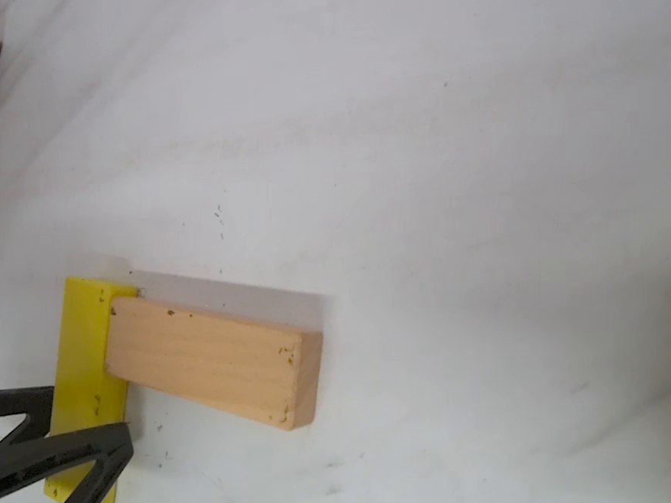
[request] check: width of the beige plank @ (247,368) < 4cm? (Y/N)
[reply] Y
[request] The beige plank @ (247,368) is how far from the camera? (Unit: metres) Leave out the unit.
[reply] 0.166
